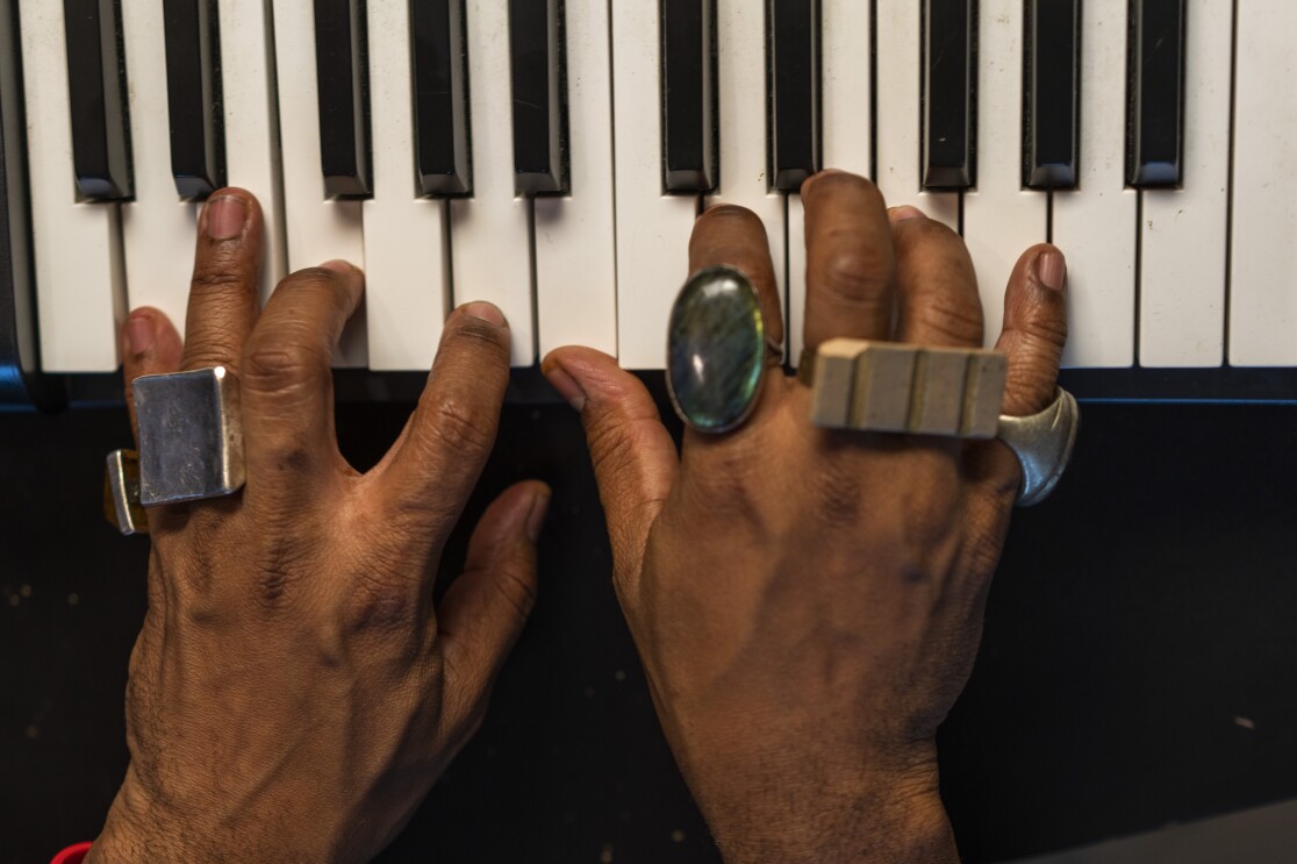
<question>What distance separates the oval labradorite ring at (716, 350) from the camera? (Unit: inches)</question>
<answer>14.9</answer>
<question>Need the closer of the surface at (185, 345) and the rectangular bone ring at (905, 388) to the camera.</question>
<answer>rectangular bone ring at (905, 388)</answer>
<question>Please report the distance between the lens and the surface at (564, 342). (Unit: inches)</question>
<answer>16.9</answer>
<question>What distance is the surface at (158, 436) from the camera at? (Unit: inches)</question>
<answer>15.9</answer>
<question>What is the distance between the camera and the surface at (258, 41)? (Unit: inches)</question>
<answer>16.4</answer>
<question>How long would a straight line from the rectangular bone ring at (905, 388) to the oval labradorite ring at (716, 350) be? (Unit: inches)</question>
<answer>1.9</answer>
